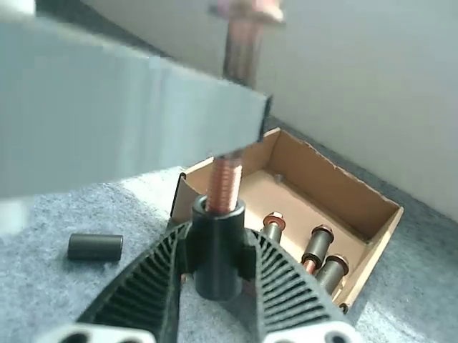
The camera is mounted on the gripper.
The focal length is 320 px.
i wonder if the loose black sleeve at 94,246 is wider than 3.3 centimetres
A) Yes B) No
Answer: B)
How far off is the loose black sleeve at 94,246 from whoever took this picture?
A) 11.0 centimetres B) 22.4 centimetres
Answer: B)
